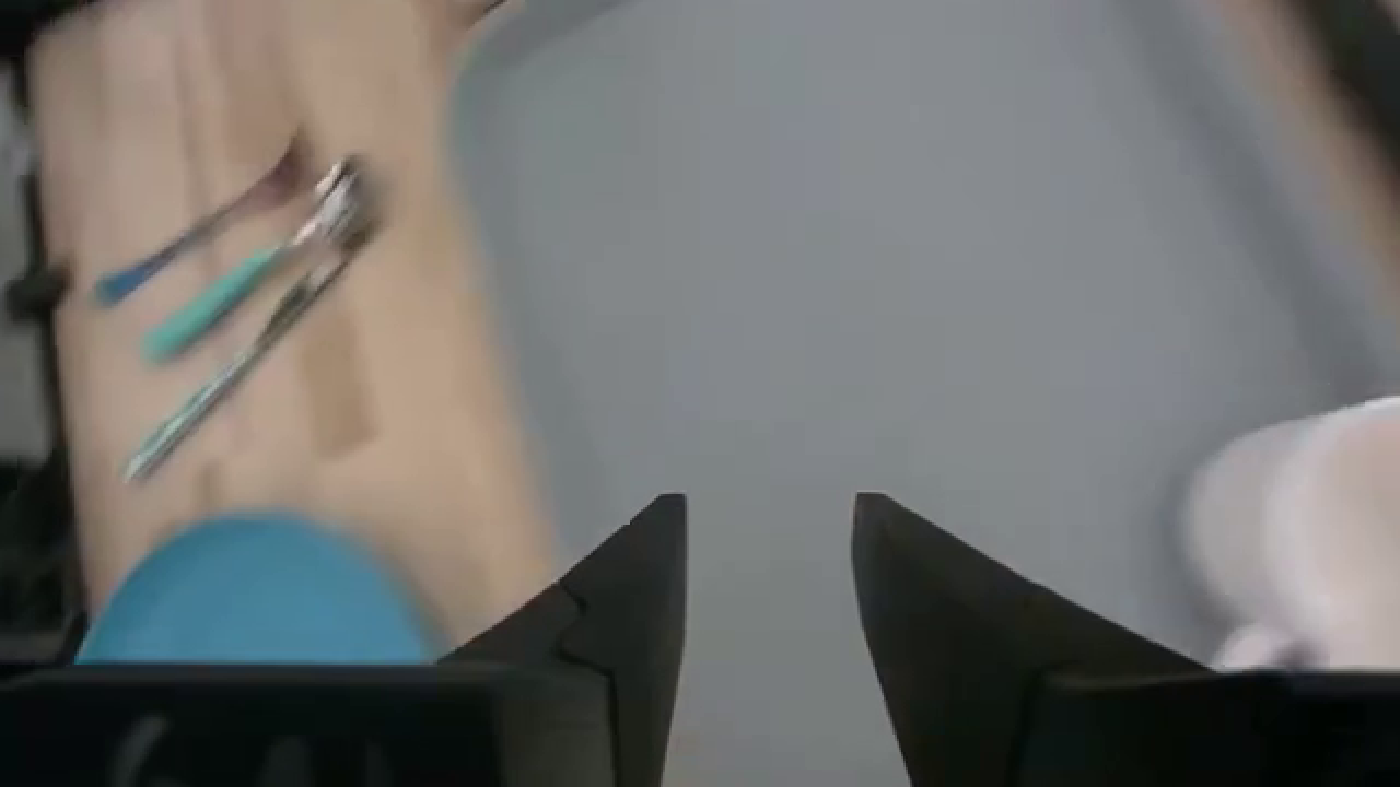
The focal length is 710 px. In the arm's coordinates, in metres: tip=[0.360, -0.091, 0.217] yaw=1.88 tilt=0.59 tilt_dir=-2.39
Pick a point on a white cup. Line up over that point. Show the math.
White cup: at (1296, 492)
Going straight down, the gripper lands at: (858, 517)
Offset right in the picture ≈ 0.138 m
Offset up in the picture ≈ 0.007 m
Picture right, in the arm's axes = (cos(yaw), sin(yaw)) = (cos(1.88), sin(1.88)) = (-0.304, 0.953)
Picture up, in the arm's axes = (-sin(yaw), cos(yaw)) = (-0.953, -0.304)
Move = offset right * picture right + offset up * picture up = 0.138 * (-0.304, 0.953) + 0.007 * (-0.953, -0.304) = (-0.049, 0.129) m
Goal = tip + move = (0.360, -0.091) + (-0.049, 0.129) = (0.311, 0.038) m
Distance to move = sqrt((-0.049)^2 + 0.129^2) = 0.138 m
Lined up before the move (within 0.02 m)? 0.138 >= 0.02, so no
